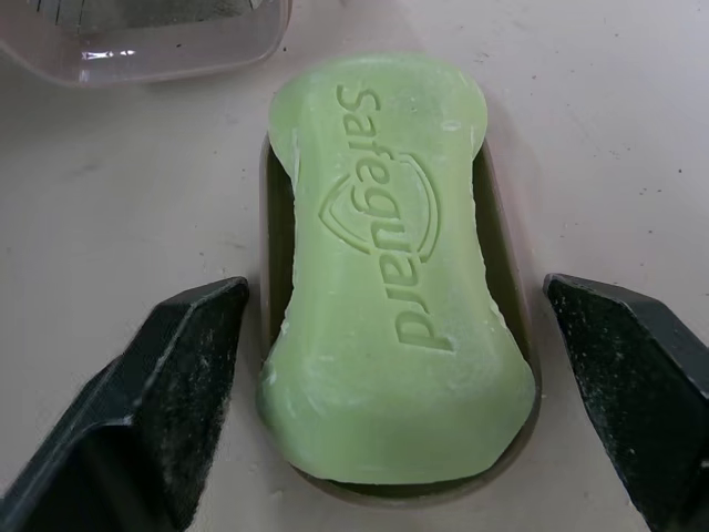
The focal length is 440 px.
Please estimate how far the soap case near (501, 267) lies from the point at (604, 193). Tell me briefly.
Looks like 3.9 centimeters.
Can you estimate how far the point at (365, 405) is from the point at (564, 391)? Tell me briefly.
The distance is about 4.8 centimeters.
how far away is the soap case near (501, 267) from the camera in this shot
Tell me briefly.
10.2 centimeters or so.
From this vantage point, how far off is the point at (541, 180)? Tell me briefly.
Estimated at 11.5 centimeters.
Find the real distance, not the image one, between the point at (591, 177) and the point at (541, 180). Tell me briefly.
1.4 centimeters
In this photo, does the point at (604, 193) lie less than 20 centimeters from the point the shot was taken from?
Yep
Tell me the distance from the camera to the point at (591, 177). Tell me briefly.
I'd say 11.6 centimeters.
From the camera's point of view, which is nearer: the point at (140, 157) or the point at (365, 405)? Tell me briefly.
The point at (365, 405) is closer.
